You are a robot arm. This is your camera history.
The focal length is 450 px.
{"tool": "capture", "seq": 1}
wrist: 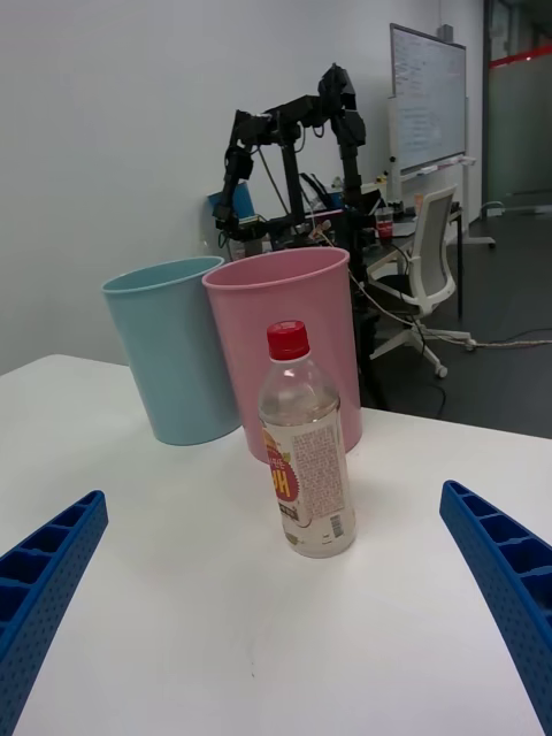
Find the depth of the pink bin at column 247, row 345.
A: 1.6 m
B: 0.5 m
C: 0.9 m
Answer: B
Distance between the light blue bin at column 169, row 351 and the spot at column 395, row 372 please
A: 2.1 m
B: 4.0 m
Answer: A
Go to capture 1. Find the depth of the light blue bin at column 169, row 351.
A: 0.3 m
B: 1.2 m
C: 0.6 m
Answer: C
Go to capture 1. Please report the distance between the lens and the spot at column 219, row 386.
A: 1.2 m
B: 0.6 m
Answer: B
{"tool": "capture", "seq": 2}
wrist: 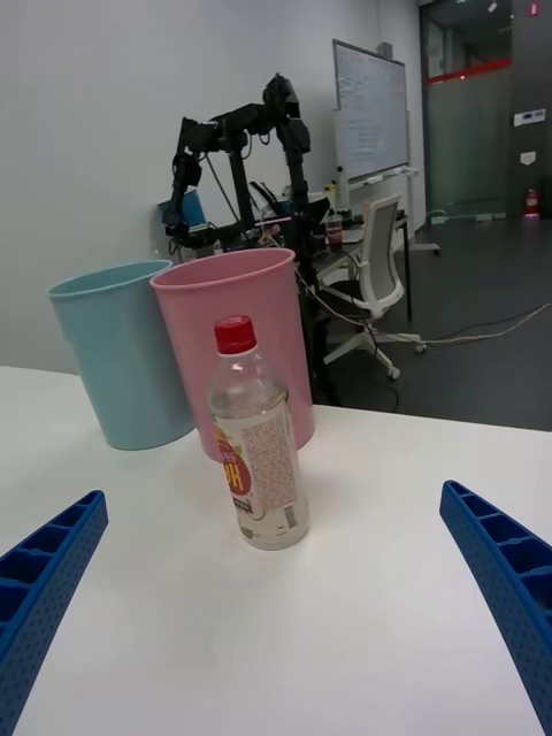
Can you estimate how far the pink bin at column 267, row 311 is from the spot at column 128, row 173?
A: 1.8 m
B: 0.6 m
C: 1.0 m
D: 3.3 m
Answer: A
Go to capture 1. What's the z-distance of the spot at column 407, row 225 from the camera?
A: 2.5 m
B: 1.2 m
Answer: A
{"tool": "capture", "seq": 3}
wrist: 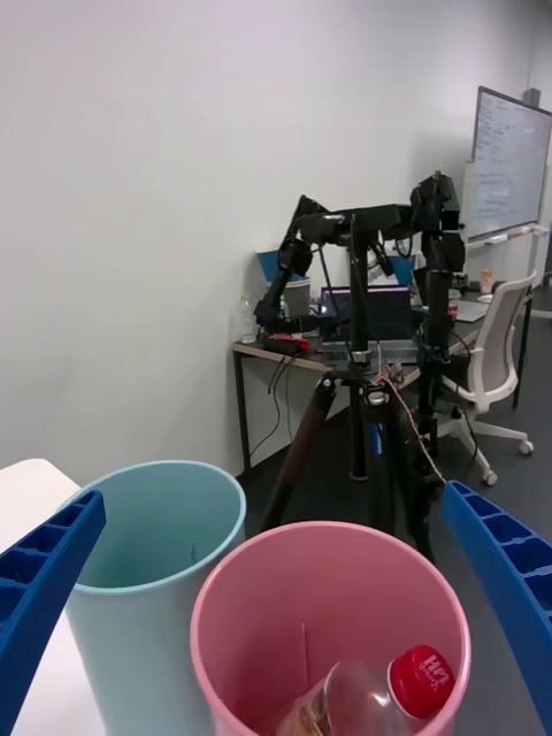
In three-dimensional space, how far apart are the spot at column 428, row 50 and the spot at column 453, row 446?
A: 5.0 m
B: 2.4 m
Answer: B
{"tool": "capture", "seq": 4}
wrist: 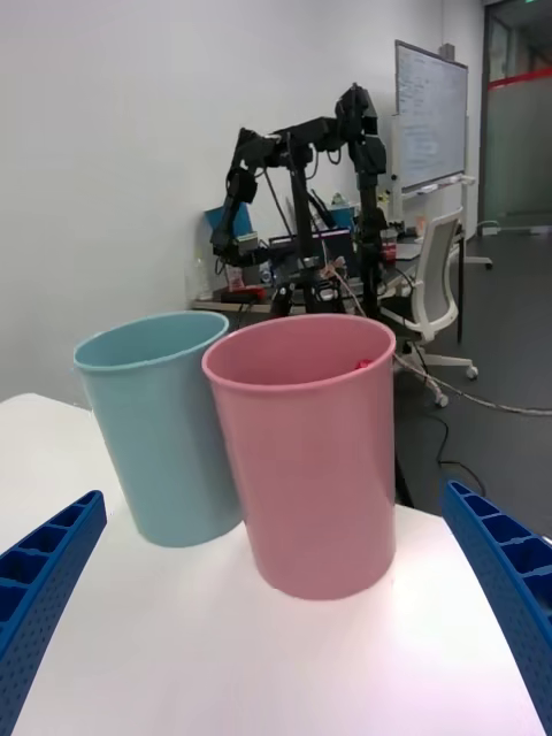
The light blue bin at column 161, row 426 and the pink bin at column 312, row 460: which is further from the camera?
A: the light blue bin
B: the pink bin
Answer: A
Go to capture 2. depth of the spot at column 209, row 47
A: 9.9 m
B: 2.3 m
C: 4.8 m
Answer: B
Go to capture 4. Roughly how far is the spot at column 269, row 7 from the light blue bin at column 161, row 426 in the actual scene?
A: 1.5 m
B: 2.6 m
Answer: B
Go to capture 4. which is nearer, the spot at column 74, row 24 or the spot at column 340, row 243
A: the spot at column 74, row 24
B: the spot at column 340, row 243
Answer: A
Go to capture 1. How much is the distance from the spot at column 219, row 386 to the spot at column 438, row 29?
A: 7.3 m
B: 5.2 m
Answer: B
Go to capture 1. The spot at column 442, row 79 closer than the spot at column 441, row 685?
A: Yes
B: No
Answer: B
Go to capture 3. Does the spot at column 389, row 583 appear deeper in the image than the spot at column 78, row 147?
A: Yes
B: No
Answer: B
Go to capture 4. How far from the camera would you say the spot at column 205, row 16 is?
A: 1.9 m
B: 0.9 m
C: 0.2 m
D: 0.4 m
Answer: A
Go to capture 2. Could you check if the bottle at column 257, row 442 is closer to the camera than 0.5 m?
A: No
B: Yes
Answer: B
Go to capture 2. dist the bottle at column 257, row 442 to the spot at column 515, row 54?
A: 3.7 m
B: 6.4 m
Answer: B
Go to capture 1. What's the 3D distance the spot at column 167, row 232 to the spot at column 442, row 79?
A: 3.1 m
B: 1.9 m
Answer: A
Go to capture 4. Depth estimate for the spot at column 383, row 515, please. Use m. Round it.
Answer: 0.4 m
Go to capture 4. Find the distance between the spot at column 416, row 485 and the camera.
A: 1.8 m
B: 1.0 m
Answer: A
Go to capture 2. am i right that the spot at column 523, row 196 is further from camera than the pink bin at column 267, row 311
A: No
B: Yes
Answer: B
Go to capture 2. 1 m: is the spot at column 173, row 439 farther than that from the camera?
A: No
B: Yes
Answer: A
